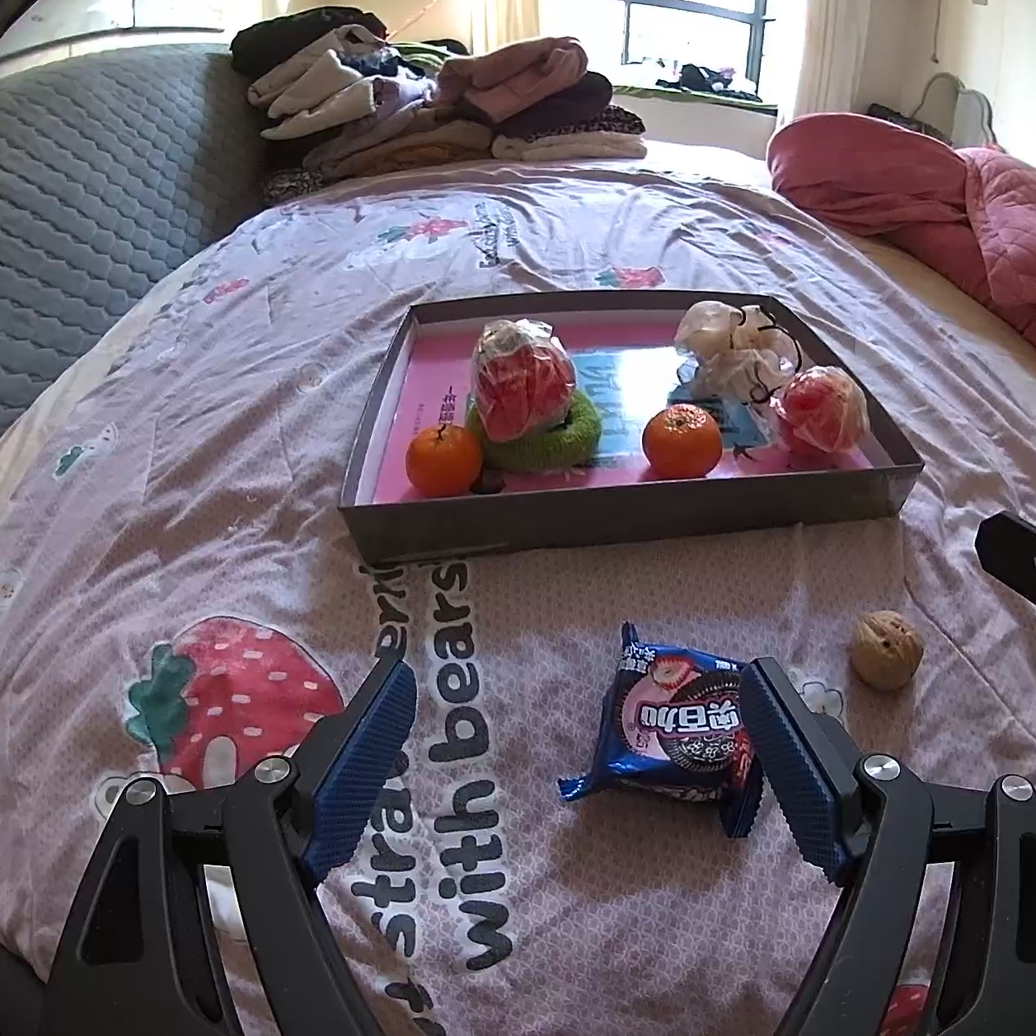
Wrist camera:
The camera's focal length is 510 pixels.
The wider of the plastic-wrapped red snack bag at (523, 375) and the walnut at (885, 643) in real life is the plastic-wrapped red snack bag.
Which way the walnut moves to reach the plastic-wrapped red snack bag at (523, 375), left or right in the image: left.
Sliding the walnut over to the plastic-wrapped red snack bag at (523, 375) would move it in the image in this vertical direction: up.
